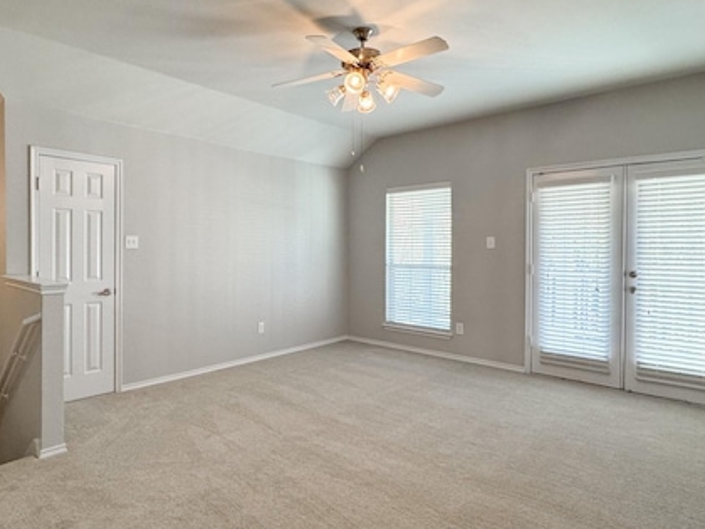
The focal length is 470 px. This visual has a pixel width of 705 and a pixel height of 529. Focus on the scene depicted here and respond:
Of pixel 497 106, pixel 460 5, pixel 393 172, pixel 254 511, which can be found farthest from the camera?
pixel 393 172

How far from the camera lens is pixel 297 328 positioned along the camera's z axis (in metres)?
6.20

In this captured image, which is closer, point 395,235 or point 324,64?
point 324,64

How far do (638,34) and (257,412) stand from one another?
12.8ft

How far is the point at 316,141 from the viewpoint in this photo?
5.97 m

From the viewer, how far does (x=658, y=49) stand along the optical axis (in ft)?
12.5

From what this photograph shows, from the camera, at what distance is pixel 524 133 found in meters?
5.37

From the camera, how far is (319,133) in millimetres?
5838

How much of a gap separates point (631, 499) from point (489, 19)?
2.95 meters

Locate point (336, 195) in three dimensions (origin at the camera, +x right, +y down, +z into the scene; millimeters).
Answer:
(-270, -989, 6794)

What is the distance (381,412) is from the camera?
3955 millimetres

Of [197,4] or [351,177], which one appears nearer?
[197,4]

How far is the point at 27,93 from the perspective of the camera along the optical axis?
11.6 feet

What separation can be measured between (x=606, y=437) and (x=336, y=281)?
3926 mm

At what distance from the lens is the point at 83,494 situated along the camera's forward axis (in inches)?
95.4

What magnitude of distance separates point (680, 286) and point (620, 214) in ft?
2.64

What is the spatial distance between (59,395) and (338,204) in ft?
15.2

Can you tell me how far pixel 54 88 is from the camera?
3599 millimetres

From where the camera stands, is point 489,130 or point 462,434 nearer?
point 462,434

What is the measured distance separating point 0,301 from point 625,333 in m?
5.64

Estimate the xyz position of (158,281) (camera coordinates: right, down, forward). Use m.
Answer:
(-2.00, 0.17, 4.58)

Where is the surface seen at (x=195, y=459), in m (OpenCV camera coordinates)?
(-1.03, 1.27, 2.92)

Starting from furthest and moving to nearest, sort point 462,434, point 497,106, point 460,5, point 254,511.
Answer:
point 497,106, point 462,434, point 460,5, point 254,511
